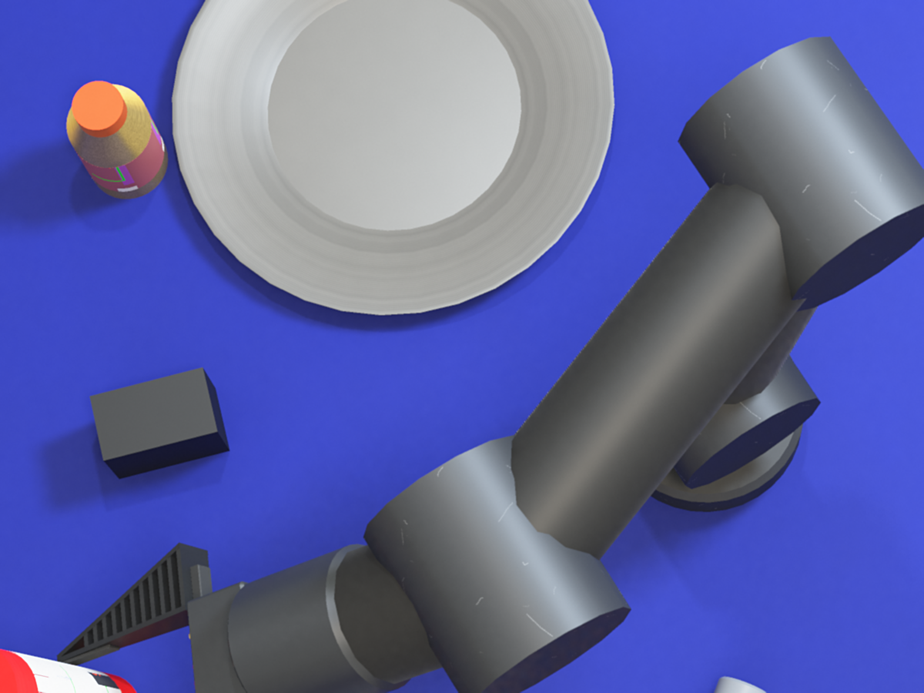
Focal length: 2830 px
The z-distance from the camera to the plate located at x=391, y=140 is 1.7 m.
The distance from the camera to point x=414, y=291 comes out to 1.7 m.
The block located at x=159, y=423 is at a depth of 1.6 m.
A straight line from the plate located at x=391, y=140 to the block located at x=159, y=423 would be 0.2 m long.
From where the picture was taken, the bottle located at x=116, y=140 is about 1.7 m away.
